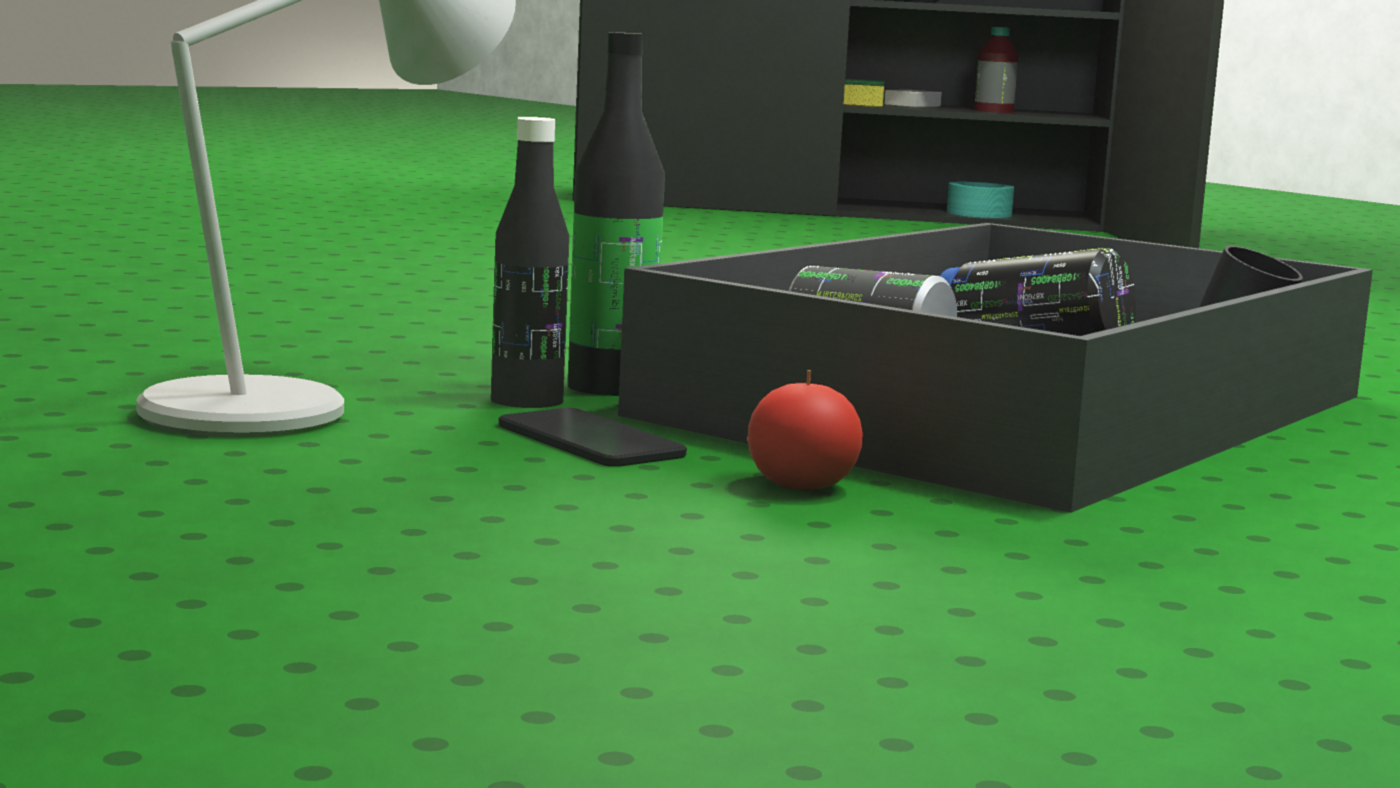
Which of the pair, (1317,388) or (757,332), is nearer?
(757,332)

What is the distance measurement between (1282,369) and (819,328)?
0.445 meters

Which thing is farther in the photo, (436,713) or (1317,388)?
(1317,388)

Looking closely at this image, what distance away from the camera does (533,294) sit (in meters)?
1.530

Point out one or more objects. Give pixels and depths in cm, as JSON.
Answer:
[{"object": "jar", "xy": [1048, 291], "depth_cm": 148.1}]

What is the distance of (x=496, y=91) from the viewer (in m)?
6.259

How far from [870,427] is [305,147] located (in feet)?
9.001

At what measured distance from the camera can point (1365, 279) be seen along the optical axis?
174.3 cm

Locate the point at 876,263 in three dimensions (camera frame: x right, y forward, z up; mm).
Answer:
(167, 1802, 123)

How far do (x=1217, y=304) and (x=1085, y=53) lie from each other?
1860 millimetres

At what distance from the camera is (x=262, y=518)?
1.190m

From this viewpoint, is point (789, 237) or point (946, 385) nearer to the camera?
point (946, 385)

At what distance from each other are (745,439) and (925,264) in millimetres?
482

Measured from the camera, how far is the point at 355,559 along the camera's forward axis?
1.115 m

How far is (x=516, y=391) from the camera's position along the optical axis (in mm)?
1546

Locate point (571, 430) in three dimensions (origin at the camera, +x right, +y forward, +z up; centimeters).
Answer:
(-9.7, 143.9, -2.8)

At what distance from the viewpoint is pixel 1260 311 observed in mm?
1537

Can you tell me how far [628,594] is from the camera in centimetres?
107.5
